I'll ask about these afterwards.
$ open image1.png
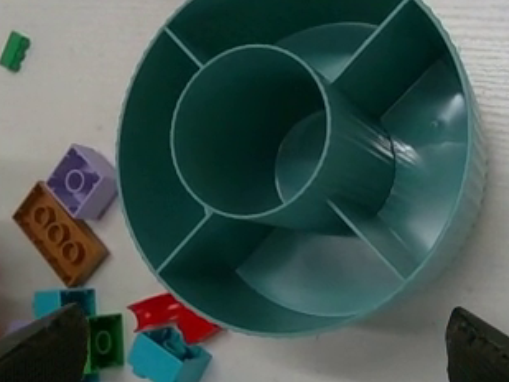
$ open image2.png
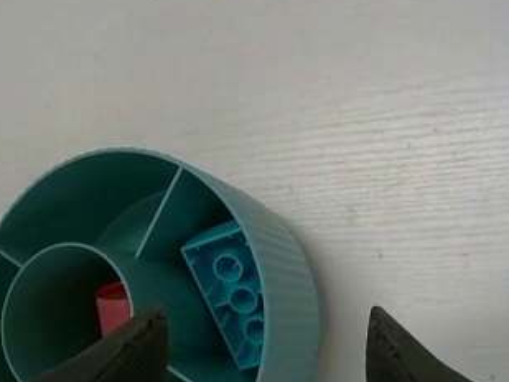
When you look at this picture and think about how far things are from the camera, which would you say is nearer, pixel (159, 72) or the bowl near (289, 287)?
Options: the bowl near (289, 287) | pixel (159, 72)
the bowl near (289, 287)
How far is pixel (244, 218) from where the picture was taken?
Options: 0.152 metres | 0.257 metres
0.257 metres
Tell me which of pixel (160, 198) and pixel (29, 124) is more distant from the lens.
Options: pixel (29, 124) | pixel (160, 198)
pixel (29, 124)
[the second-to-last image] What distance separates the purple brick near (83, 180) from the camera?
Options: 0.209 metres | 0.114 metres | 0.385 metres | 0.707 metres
0.385 metres
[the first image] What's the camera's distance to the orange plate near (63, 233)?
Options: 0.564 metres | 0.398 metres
0.398 metres
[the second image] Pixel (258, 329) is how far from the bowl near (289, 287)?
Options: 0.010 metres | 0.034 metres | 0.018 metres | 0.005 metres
0.034 metres
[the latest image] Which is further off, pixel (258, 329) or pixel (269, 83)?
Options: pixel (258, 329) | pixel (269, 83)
pixel (269, 83)
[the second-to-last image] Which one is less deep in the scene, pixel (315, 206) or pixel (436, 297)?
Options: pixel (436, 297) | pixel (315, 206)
pixel (315, 206)
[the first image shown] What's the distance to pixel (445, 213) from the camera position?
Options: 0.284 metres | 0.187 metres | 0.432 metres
0.284 metres
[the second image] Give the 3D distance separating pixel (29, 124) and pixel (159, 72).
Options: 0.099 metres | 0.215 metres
0.099 metres
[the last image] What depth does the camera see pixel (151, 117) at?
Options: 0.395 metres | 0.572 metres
0.395 metres
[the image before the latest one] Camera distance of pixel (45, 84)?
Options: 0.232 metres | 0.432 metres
0.432 metres
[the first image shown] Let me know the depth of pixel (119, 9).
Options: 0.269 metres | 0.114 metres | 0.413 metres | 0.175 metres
0.413 metres
